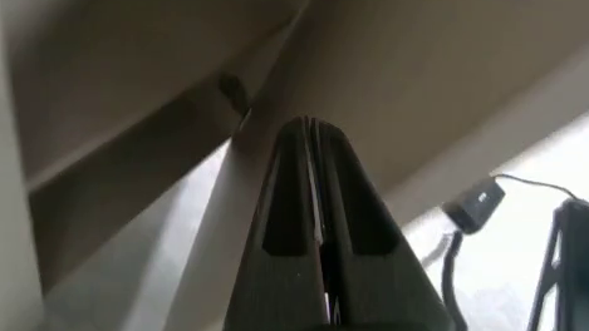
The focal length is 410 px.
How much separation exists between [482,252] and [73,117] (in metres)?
1.039

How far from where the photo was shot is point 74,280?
1.995ft

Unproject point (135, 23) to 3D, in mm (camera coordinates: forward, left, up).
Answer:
(388, 156, 139)

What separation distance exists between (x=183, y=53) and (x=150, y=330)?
0.452m

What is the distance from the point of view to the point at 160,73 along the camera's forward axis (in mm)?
366

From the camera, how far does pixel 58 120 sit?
0.999ft

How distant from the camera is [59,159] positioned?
289 mm

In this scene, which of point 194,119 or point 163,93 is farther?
point 194,119

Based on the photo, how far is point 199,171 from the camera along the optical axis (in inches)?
30.47

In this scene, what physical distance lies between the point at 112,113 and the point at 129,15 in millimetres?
125

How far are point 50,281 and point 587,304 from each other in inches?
22.49

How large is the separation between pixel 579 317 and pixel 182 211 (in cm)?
57.7

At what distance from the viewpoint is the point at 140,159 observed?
0.624m

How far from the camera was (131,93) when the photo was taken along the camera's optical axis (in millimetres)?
343

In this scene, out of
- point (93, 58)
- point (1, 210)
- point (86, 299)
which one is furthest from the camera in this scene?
point (86, 299)

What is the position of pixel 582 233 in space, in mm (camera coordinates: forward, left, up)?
(433, -297, -71)

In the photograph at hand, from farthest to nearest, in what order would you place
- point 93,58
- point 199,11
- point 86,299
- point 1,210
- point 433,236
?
point 433,236 → point 86,299 → point 199,11 → point 93,58 → point 1,210

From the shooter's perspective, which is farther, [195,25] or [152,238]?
[152,238]

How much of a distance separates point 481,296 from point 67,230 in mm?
935

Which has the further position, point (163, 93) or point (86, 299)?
point (86, 299)

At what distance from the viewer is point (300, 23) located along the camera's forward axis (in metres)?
0.515

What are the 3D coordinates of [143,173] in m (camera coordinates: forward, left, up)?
(0.618, 0.231, -0.012)

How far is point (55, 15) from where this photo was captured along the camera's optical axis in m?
0.357
